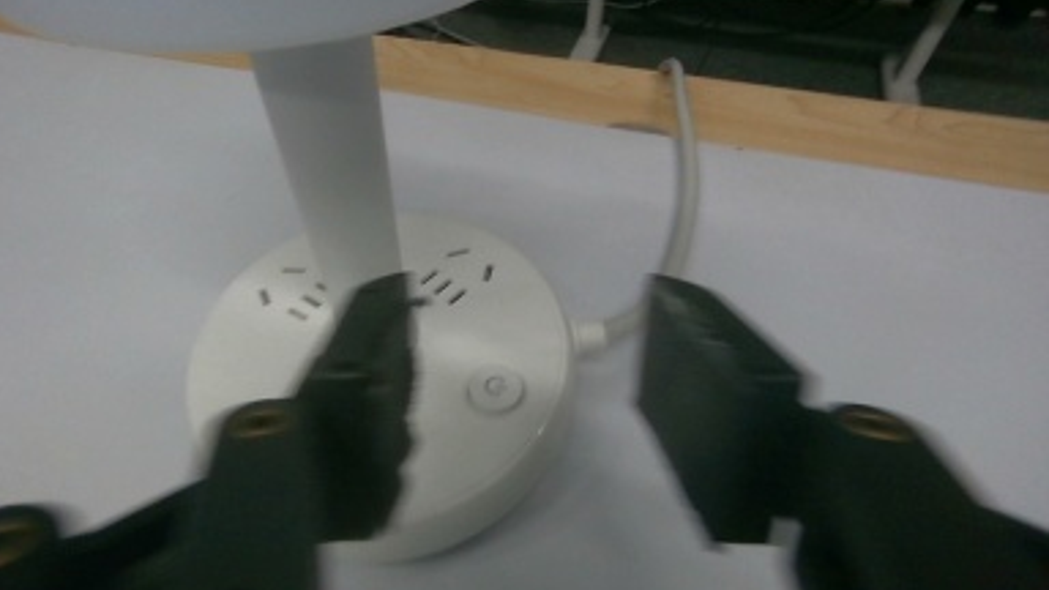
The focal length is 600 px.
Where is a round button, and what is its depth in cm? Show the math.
Location: (495, 389)
Endpoints: (468, 391), (525, 391)
Size in the image = 525 − 468 = 57 px
Real size ≈ 1.6 cm
Depth = focal length × real size / size in the image = 600 × 1.6 / 57 = 16.8 cm
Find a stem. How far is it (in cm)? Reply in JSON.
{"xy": [326, 157], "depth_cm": 12.1}
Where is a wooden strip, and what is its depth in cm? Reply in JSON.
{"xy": [848, 121], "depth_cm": 33.3}
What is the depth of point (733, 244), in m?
0.24
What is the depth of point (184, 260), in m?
0.24
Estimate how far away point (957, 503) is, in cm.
5.6
